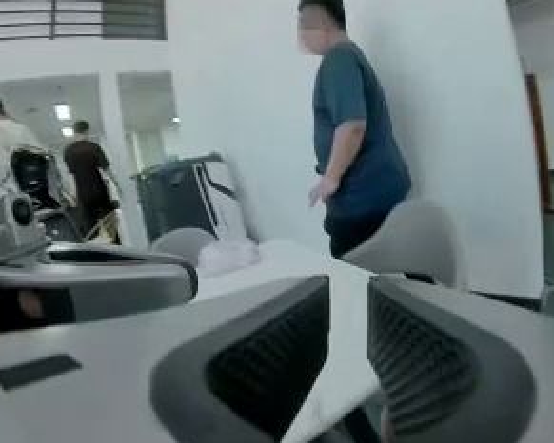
What's the z-distance of the spot at (x=309, y=213) from the camera, in cm? Answer in JSON.
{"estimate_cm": 212.8}
Depth order question: does the spot at (x=433, y=116) come after the spot at (x=107, y=312) going away from the camera? Answer in JSON.
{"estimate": true}
Depth reading at the spot at (x=360, y=259), in cm? Answer in JSON.
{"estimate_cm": 109.1}
The spot at (x=526, y=118) vs the spot at (x=120, y=143), which is nearer the lens? Answer in JSON.
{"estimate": "spot at (x=526, y=118)"}
So how far away from us is the spot at (x=315, y=162) in this picture, in cm? Answer in JSON.
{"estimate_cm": 189.5}
I need the actual distance from the spot at (x=315, y=162) to the spot at (x=120, y=143), not the on-screen one. I need it in cm. Answer in JSON.
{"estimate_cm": 263.4}
